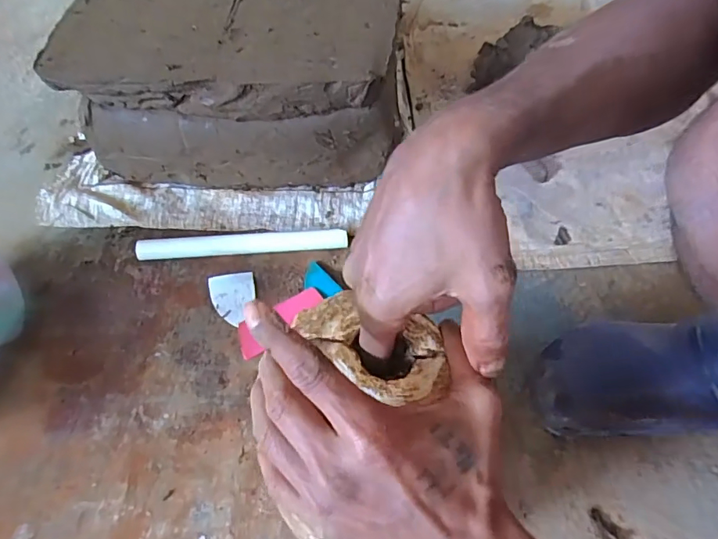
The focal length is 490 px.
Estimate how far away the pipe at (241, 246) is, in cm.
62.7
